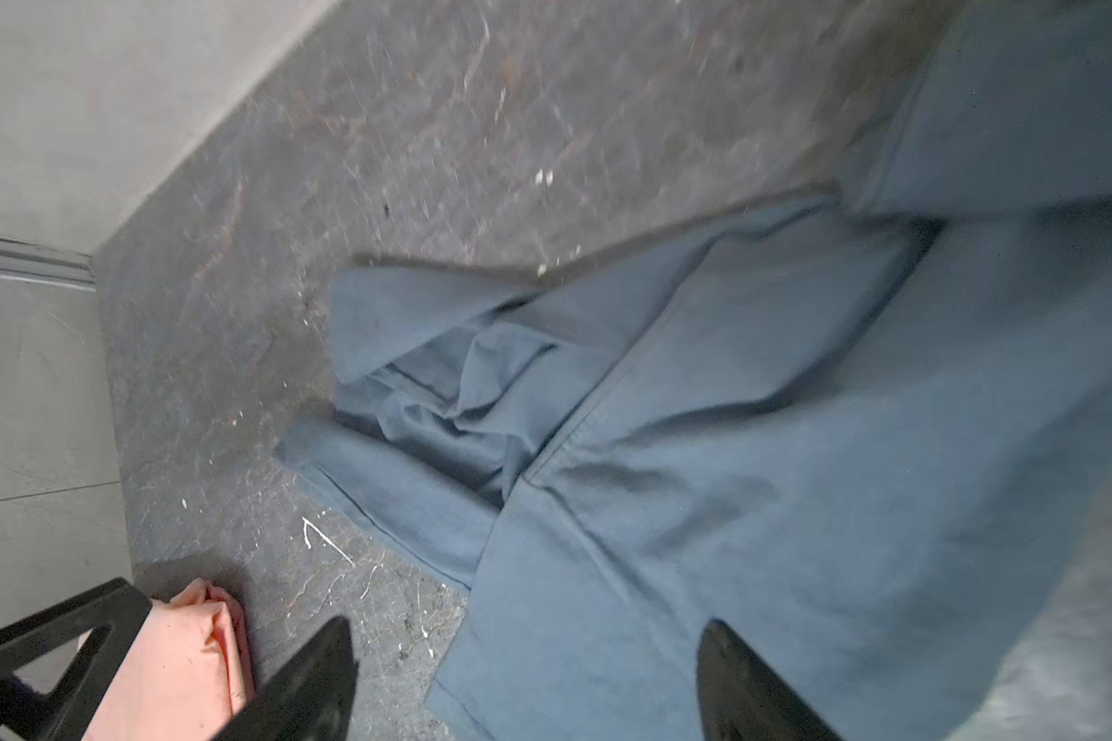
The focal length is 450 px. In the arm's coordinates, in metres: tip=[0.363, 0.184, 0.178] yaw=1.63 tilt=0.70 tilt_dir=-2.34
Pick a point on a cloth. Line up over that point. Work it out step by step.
Cloth: pixel (797, 430)
Where the gripper would land: (675, 490)
Gap right in the picture ≈ 0.057 m
Gap up in the picture ≈ 0.032 m
Picture right, in the arm's axes = (cos(yaw), sin(yaw)) = (cos(1.63), sin(1.63)) = (-0.059, 0.998)
Picture up, in the arm's axes = (-sin(yaw), cos(yaw)) = (-0.998, -0.059)
Move = gap right * picture right + gap up * picture up = 0.057 * (-0.059, 0.998) + 0.032 * (-0.998, -0.059) = (-0.035, 0.055) m
Goal = tip + move = (0.363, 0.184) + (-0.035, 0.055) = (0.328, 0.239) m
Length of the move = sqrt((-0.035)^2 + 0.055^2) = 0.065 m
Already lined up (within 0.02 m)? 0.065 >= 0.02, so no
